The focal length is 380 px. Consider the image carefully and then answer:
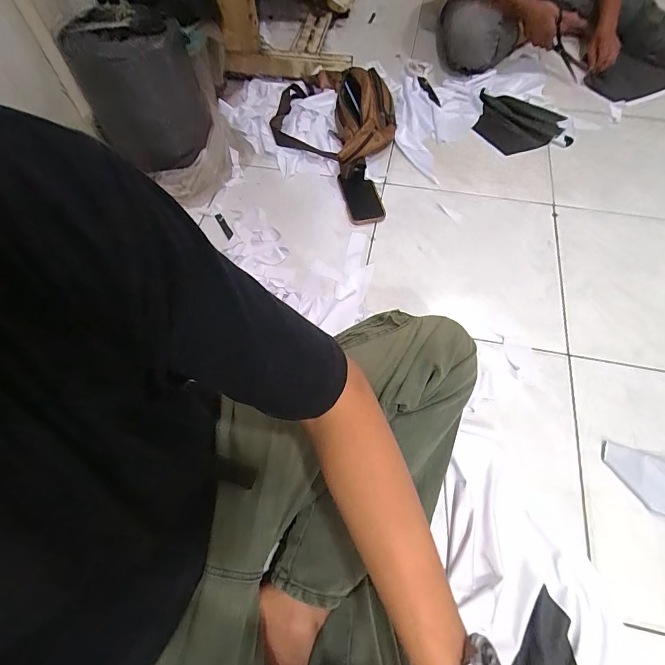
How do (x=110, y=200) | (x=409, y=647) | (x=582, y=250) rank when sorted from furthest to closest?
(x=582, y=250)
(x=409, y=647)
(x=110, y=200)

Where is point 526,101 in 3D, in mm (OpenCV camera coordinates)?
(532, -633, 1037)

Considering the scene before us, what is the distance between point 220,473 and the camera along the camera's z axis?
1.511 feet

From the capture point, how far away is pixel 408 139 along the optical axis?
103.7 cm

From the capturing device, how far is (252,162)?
1016 millimetres

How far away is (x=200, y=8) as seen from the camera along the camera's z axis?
3.349 ft

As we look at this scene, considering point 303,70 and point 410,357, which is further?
point 303,70

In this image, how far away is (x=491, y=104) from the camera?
3.451ft

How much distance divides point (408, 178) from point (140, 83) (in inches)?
25.16

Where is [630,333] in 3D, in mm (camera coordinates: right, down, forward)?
(563, 2, 715)

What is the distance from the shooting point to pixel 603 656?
0.487m

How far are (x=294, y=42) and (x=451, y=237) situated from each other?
120.0 centimetres

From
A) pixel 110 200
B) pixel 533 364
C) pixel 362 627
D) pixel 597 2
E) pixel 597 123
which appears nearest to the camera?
pixel 110 200

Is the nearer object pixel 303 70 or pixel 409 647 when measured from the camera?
pixel 409 647

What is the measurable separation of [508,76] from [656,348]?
2.927 ft

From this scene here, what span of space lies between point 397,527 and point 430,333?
0.252m

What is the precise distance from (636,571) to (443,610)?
442mm

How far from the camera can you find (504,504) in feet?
1.854

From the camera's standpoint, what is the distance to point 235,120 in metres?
1.052

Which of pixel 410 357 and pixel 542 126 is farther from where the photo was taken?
pixel 542 126

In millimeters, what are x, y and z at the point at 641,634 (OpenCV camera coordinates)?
(406, 397, 498)

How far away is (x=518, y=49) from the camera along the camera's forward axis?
1167 mm

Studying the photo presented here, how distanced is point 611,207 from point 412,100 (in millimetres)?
636
